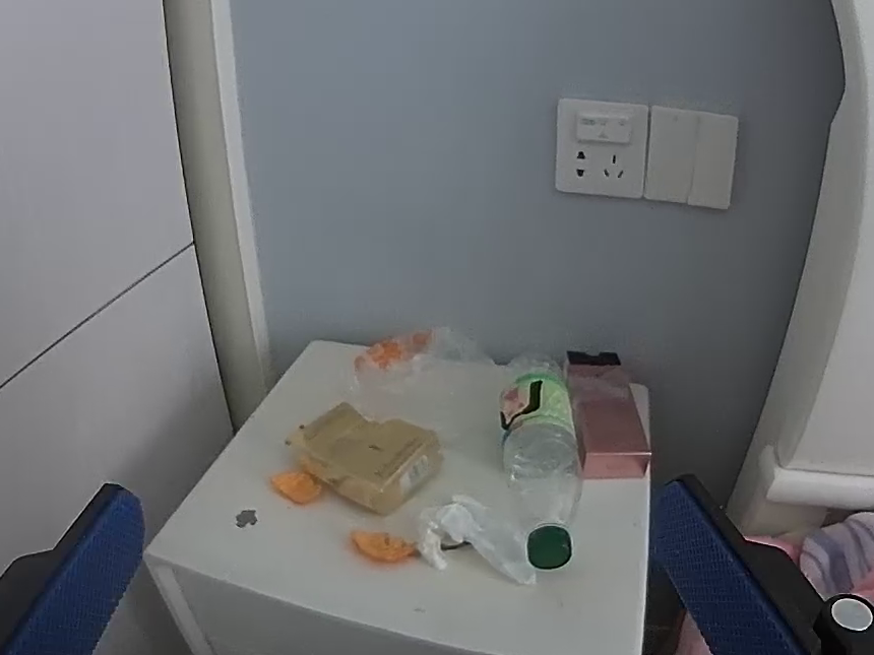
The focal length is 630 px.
<question>What's the span of the gold box at pixel (369,449) along its longest direction?</question>
<answer>12.2 centimeters</answer>
<question>Checking: how far is the pink box at pixel (606,421) from the green cap at pixel (548,548)?</question>
<answer>15.6 centimeters</answer>
<question>Camera distance of the crumpled white wrapper?</question>
<answer>43.8 centimeters</answer>
<question>Judging from the image, how far is the crumpled white wrapper at pixel (462,532) from the white nightstand at pixel (300,595)?</question>
<answer>12.7 centimeters</answer>
<question>Compare the white nightstand with the gold box at pixel (369,449): which one is closer to the camera?</question>
<answer>the white nightstand</answer>
<question>Need the closer of the pink box at pixel (606,421) and the green cap to the camera.</question>
<answer>the green cap</answer>
